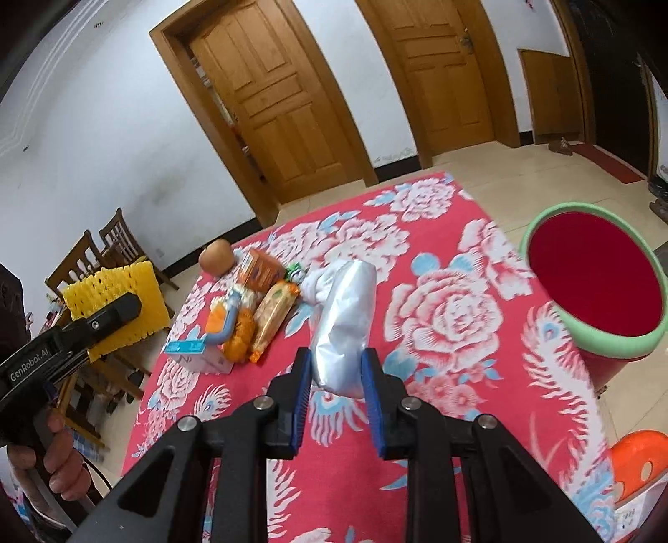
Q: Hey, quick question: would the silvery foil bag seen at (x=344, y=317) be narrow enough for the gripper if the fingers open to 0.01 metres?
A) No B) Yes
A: A) No
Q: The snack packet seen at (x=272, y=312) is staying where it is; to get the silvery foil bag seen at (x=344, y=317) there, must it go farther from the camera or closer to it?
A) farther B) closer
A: A) farther
